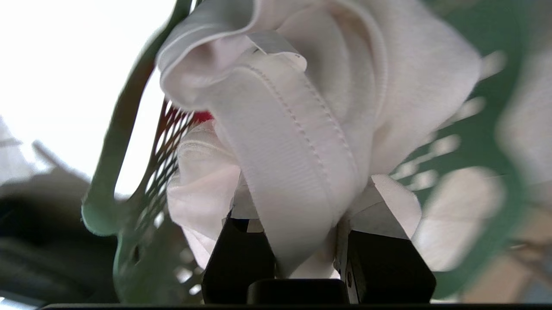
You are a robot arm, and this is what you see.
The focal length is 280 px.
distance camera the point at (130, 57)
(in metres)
0.470 m
